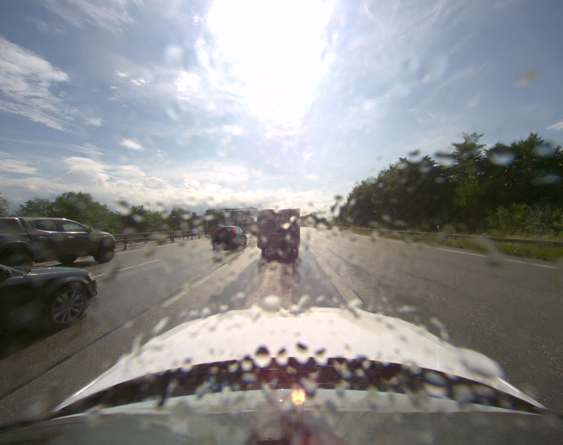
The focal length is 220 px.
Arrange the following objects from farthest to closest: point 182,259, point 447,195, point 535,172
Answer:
point 447,195 > point 535,172 > point 182,259

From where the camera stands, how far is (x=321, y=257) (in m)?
10.0

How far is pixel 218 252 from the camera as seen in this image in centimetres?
1232

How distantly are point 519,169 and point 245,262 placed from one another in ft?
85.5

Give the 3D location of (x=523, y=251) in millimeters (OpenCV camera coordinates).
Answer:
(10600, 1229, 9242)

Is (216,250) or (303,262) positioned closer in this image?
(303,262)

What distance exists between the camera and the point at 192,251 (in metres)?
13.1

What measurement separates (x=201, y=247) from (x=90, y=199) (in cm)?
4581

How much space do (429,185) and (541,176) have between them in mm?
7712

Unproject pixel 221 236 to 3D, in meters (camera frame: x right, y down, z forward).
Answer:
(-3.83, 0.90, 14.34)

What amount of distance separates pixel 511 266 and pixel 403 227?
63.1 ft

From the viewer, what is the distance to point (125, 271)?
307 inches

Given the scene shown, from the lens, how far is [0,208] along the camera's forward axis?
3646 cm

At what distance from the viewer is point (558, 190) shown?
19.7 meters

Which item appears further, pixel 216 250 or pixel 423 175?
pixel 423 175

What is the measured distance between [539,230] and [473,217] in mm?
4730

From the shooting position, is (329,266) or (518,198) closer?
(329,266)

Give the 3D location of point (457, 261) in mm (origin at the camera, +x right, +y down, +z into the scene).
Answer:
(6791, 1497, 8234)

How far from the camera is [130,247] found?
56.2 feet

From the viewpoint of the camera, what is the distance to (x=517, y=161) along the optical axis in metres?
18.0

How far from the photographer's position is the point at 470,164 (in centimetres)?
1807

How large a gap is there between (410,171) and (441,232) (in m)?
8.97

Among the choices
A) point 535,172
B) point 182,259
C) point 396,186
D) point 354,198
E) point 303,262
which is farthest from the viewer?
point 354,198
